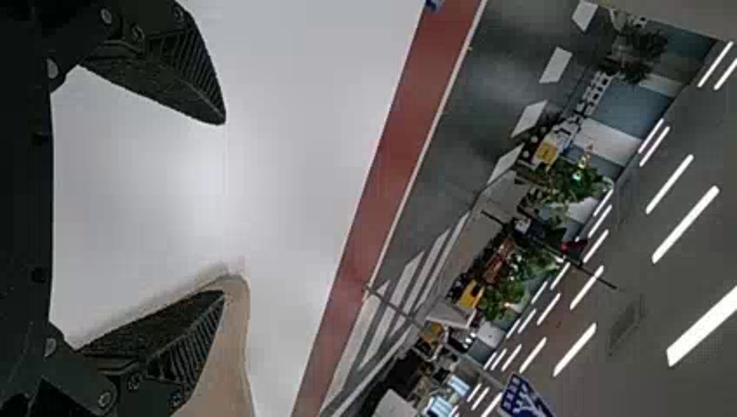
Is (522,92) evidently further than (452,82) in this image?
Yes

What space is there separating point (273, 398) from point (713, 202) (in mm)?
6027

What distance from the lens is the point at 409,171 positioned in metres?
3.098

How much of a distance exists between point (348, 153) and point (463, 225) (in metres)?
6.106

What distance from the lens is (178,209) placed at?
0.991 ft

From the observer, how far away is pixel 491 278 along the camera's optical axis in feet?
31.298

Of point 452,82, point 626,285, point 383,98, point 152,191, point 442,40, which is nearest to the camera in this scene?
point 152,191

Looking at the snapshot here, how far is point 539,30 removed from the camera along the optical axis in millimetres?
4282

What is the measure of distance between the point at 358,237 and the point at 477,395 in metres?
7.914

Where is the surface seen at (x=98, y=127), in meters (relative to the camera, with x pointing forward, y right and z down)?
(0.221, -0.161, -0.047)

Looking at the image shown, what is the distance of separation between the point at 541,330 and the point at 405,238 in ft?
18.598

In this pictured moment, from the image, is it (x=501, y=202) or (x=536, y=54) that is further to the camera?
(x=501, y=202)

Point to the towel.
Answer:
[228, 346]

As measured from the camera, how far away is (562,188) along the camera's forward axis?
8181 mm

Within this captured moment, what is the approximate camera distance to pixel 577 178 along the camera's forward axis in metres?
8.156

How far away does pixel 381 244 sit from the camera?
344.1 cm

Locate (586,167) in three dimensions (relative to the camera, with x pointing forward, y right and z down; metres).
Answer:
(8.470, 4.934, -0.892)

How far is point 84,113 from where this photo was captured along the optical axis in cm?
21.2
